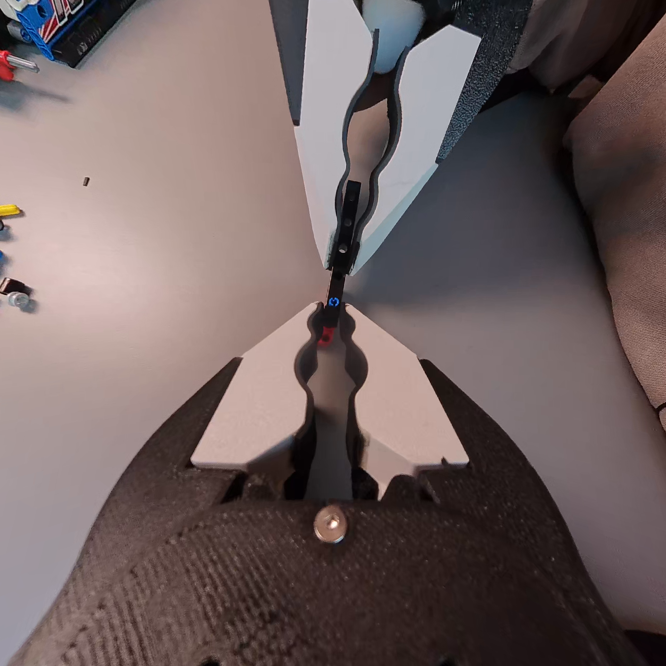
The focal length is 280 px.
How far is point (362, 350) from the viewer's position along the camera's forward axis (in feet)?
0.33

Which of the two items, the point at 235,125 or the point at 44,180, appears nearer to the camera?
the point at 44,180

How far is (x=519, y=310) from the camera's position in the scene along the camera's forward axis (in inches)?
7.40

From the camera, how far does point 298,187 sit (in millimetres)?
190

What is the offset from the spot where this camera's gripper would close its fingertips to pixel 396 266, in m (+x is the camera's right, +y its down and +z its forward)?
(0.042, -0.030, 0.031)

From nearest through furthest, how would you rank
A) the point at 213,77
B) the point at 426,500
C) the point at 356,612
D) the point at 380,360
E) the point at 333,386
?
the point at 356,612 < the point at 426,500 < the point at 380,360 < the point at 333,386 < the point at 213,77

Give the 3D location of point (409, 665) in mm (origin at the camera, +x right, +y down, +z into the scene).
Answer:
(10, 44, 37)

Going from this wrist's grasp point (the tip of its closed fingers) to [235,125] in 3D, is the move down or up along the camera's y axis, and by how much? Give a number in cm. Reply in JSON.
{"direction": "up", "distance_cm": 13.2}

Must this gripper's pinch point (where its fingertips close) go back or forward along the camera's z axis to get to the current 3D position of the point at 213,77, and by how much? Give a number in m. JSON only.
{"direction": "forward", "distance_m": 0.053}

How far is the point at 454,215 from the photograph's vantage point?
203mm

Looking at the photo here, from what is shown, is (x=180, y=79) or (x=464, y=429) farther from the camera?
(x=180, y=79)

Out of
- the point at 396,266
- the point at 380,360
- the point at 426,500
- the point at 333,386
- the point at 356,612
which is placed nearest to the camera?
the point at 356,612

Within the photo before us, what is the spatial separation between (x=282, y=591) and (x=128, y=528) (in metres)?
0.03

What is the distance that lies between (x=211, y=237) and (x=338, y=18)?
0.383 ft

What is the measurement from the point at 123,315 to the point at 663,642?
318 mm

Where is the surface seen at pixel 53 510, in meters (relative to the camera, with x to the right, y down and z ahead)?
(-0.122, 0.077, 0.122)

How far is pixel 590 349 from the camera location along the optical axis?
18.7cm

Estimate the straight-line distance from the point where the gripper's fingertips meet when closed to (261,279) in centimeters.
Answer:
4.9

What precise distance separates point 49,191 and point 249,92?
0.15m

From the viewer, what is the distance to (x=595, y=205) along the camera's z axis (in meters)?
0.21

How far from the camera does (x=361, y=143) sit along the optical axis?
21.0 centimetres

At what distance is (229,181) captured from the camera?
0.601 ft

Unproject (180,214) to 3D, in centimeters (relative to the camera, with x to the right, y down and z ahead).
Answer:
(-9.3, -7.3, 17.1)

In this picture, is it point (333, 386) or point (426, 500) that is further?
point (333, 386)

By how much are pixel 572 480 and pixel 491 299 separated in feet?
0.38

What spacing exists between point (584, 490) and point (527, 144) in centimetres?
26.1

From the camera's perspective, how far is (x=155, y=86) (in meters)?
0.20
